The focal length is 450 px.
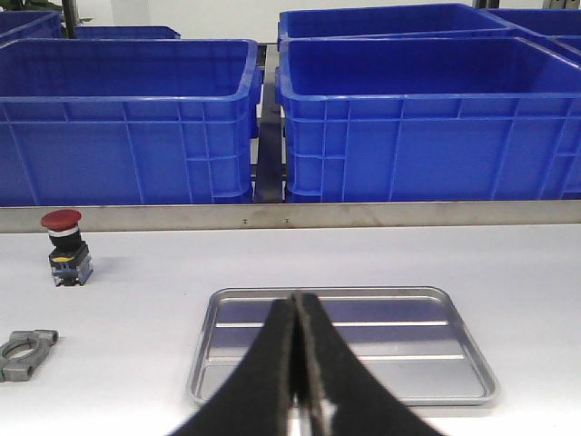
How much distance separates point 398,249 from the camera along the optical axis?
55.0cm

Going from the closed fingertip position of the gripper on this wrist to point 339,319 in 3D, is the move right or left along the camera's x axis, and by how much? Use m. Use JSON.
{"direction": "right", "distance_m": 0.046}

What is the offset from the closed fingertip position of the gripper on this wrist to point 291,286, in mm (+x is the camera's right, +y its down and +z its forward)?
(1, 53, 363)

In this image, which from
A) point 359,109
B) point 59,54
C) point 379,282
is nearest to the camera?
point 379,282

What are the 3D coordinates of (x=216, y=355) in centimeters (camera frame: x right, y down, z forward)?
(-6.1, 12.6, 38.3)

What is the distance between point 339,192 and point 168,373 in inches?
12.81

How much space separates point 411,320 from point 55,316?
0.34 m

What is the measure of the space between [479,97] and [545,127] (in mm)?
98

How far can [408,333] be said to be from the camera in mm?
406

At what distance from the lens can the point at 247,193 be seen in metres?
0.61

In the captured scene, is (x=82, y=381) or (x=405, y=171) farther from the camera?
(x=405, y=171)

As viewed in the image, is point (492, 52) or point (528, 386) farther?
point (492, 52)

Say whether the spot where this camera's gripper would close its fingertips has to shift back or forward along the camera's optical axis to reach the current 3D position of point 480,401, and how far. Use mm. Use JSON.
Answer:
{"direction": "forward", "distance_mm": 216}

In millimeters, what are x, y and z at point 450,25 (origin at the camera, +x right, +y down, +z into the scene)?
(386, -430, 1067)

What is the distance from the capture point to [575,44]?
79.1cm

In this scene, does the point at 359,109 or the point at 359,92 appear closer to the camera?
the point at 359,109

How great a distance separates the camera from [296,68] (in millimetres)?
803

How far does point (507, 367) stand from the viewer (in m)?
0.37

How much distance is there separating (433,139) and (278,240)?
232 mm

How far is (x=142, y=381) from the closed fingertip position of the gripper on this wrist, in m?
0.29

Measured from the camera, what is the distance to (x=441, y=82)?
0.83 meters

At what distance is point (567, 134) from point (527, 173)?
6.3cm

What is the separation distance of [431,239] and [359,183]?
11.6cm

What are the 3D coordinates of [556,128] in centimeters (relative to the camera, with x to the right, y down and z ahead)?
(33.0, -9.7, 55.3)

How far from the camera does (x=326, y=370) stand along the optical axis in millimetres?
79

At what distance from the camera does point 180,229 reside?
23.93 inches

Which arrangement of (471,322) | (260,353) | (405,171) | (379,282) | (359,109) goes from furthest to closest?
(405,171), (359,109), (379,282), (471,322), (260,353)
